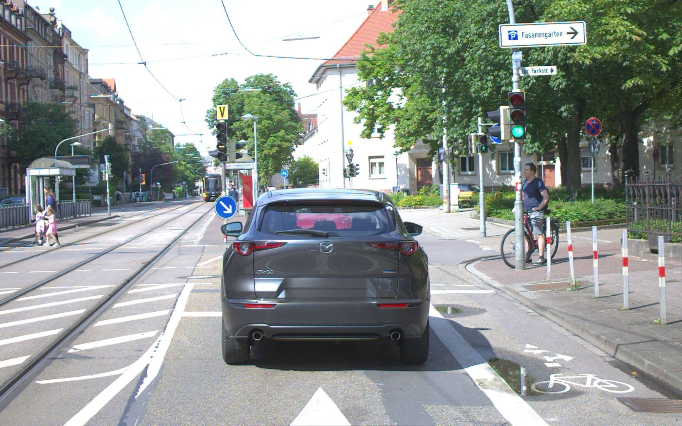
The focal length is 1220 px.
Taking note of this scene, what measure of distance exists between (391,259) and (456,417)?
1.80 metres

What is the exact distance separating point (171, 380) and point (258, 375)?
70 centimetres

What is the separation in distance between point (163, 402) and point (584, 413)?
2984 millimetres

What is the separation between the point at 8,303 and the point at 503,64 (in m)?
25.6

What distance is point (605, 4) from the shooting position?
106 feet

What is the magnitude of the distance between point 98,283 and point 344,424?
12.1 m

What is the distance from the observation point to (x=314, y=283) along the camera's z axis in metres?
9.62

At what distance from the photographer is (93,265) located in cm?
2436

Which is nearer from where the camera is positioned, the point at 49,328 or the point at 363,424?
the point at 363,424

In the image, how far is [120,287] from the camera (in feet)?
60.2

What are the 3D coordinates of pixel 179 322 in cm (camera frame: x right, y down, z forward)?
(-180, 128, 1374)

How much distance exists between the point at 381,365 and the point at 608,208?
30.0 meters

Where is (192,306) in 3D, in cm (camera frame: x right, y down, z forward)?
(-186, 123, 1542)

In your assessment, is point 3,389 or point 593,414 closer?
point 593,414

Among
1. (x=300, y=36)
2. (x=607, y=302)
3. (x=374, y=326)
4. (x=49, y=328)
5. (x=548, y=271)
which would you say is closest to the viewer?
(x=374, y=326)

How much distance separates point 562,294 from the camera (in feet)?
53.1

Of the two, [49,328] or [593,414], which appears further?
[49,328]

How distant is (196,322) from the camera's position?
13.8 m

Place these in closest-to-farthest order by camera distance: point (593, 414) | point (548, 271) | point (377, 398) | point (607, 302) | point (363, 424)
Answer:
point (363, 424), point (593, 414), point (377, 398), point (607, 302), point (548, 271)

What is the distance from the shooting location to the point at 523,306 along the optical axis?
1576 centimetres

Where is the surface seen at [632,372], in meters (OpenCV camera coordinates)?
(2.53, 1.41, 10.50)

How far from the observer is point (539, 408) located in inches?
341

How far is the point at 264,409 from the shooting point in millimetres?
8550
